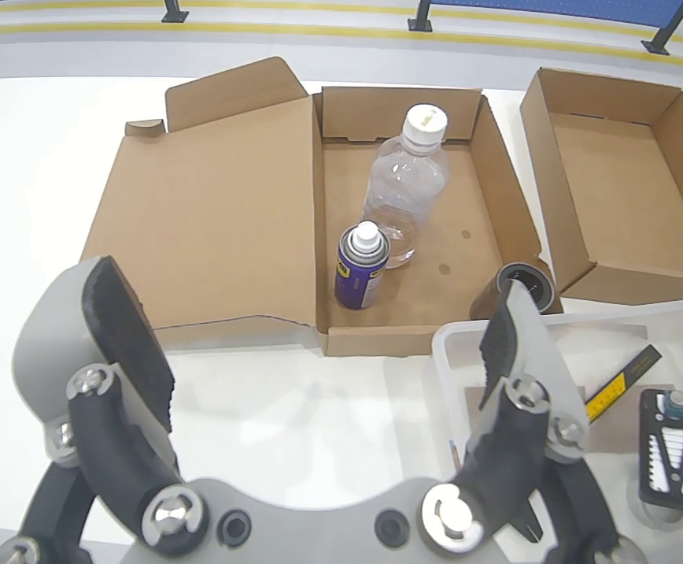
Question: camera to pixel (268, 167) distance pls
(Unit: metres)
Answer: 0.416 m

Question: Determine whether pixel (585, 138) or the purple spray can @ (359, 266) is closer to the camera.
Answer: the purple spray can @ (359, 266)

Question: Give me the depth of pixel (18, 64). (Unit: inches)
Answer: 73.2 in

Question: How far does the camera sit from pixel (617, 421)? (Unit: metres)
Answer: 0.365 m

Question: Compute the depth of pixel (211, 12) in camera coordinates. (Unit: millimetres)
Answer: 2125 mm

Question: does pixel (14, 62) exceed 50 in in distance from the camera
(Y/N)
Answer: Y

